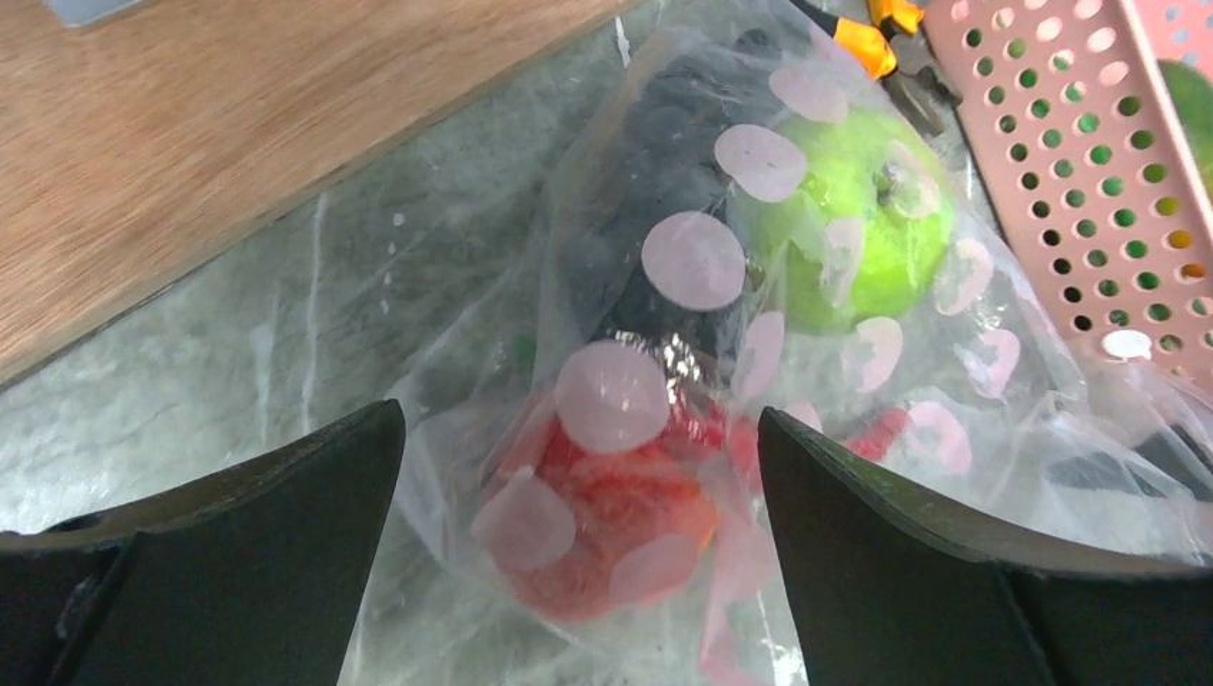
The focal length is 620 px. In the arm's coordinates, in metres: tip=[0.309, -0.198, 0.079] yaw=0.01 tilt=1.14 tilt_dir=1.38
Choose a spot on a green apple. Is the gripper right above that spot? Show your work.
Green apple: at (870, 193)
Where the gripper would land: (579, 419)
Gap right in the picture ≈ 0.087 m
Gap up in the picture ≈ 0.070 m
Picture right, in the arm's axes = (cos(yaw), sin(yaw)) = (cos(0.01), sin(0.01)) = (1.000, 0.010)
Picture up, in the arm's axes = (-sin(yaw), cos(yaw)) = (-0.010, 1.000)
Move = gap right × picture right + gap up × picture up = 0.087 × (1.000, 0.010) + 0.070 × (-0.010, 1.000) = (0.086, 0.071) m
Target = tip + move = (0.309, -0.198) + (0.086, 0.071) = (0.395, -0.127) m
Length of the move = √(0.086² + 0.071²) = 0.112 m
Lined up (within 0.02 m)? 0.112 ≥ 0.02, so no
